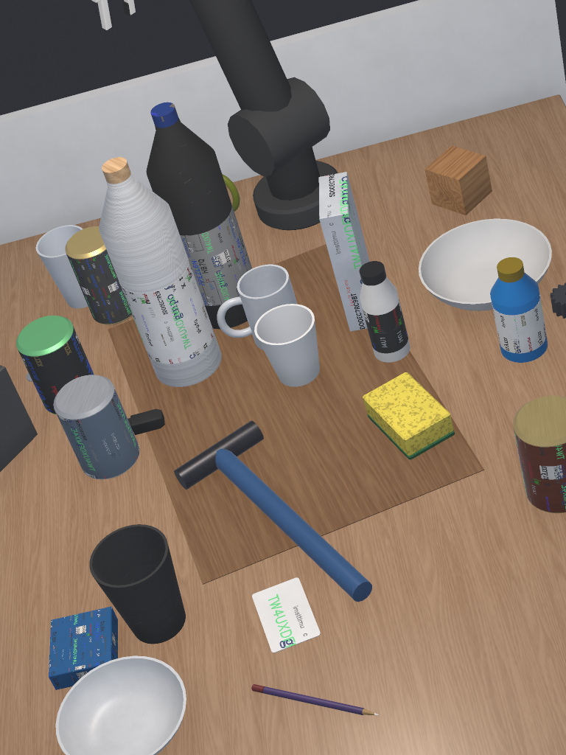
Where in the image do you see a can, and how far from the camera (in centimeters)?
(97, 277), 198.1 centimeters

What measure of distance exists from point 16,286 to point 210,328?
0.40 m

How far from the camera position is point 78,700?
5.104 ft

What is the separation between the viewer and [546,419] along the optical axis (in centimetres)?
156.6

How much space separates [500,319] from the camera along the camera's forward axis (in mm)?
1766

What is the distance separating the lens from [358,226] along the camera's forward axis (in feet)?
6.17

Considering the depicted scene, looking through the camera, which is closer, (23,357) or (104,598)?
(104,598)

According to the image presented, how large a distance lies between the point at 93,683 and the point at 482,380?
57.7cm

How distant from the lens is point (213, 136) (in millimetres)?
2171

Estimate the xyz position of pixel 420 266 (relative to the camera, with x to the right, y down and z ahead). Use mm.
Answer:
(173, -139, 1908)

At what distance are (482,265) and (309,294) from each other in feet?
0.74

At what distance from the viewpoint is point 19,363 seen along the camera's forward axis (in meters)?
2.03

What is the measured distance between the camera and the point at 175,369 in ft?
6.21

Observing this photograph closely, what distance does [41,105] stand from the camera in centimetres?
212.6

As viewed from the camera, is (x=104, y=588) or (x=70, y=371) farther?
(x=70, y=371)

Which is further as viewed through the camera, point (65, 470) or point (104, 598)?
point (65, 470)

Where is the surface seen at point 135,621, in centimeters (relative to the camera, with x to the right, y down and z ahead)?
(-15.4, 25.4, 158.3)

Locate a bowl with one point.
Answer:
(476, 258)

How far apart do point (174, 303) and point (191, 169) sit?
6.37 inches
